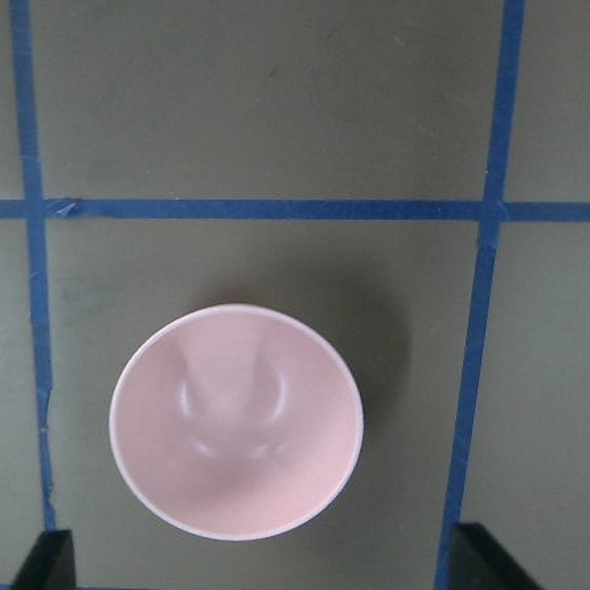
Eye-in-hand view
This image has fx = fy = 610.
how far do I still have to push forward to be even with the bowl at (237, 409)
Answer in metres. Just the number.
0.178
